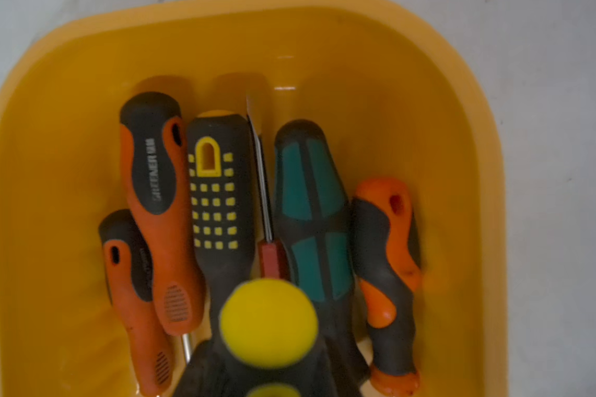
Input: The orange screwdriver near (152,139) width (meters)? Number only.
Output: 0.023
Input: Guess the length of the orange screwdriver near (152,139). Answer in meters. Number only.
Output: 0.100
